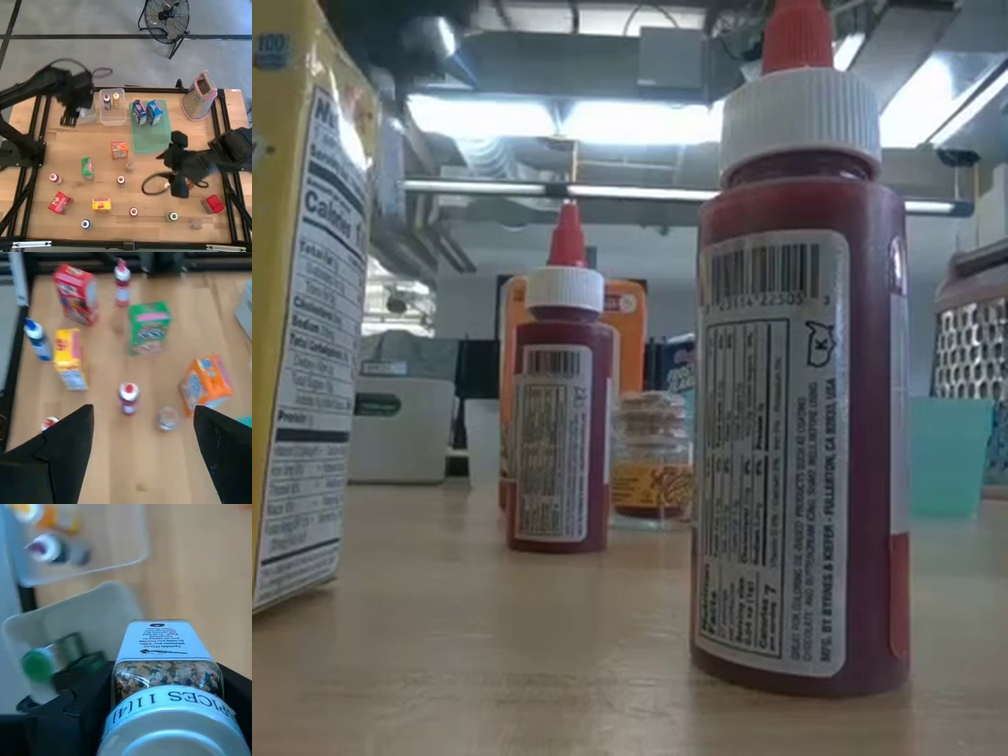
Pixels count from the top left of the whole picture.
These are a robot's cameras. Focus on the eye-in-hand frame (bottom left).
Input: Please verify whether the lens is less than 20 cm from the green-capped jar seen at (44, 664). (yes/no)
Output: No.
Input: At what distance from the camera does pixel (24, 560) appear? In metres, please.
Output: It's about 0.336 m away.
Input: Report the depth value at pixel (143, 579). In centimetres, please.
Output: 34.3 cm from the camera.
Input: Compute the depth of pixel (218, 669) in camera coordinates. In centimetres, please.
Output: It's roughly 8.7 cm from the lens.
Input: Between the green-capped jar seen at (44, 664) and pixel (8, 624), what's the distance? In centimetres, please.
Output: Approximately 9.4 cm.
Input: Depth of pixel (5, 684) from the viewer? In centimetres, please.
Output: It's 154.0 cm away.
